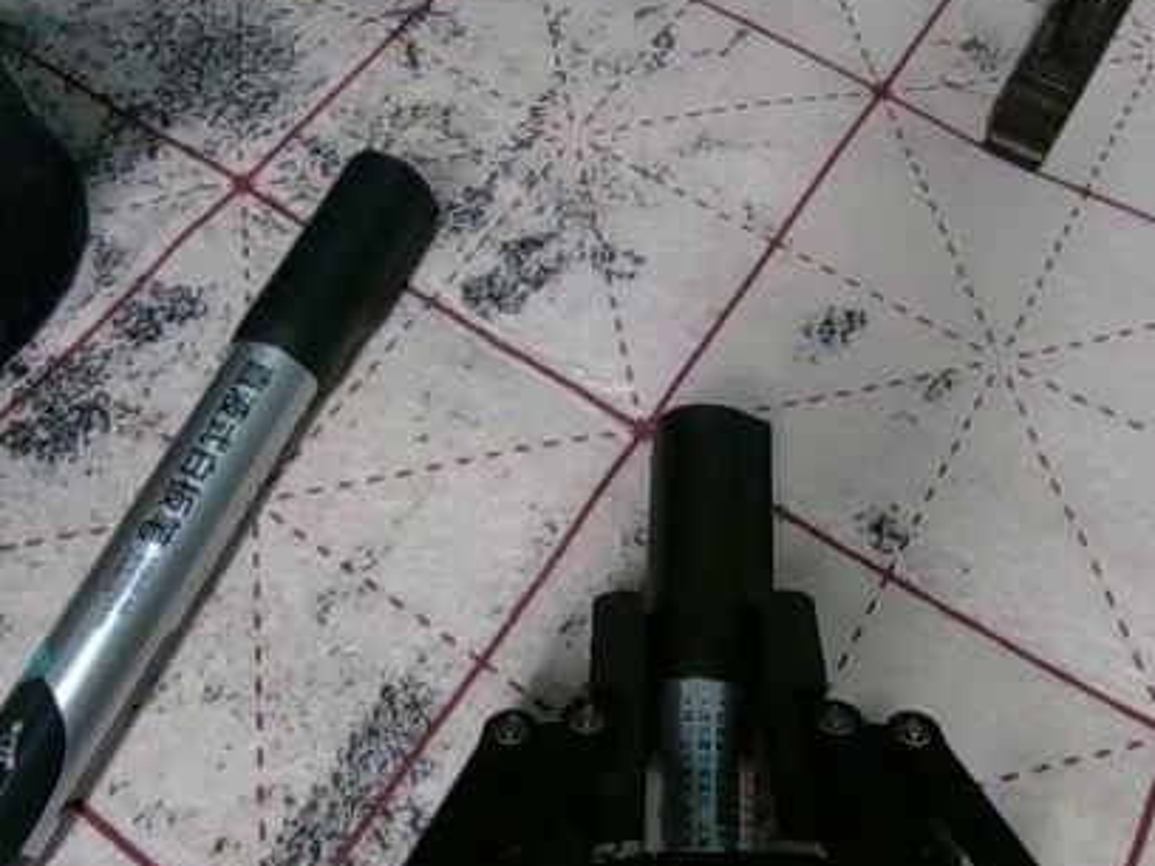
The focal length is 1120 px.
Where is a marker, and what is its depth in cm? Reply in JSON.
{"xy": [332, 290], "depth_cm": 20.1}
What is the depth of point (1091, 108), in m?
0.251
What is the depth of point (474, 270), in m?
0.221
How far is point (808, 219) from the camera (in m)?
0.231
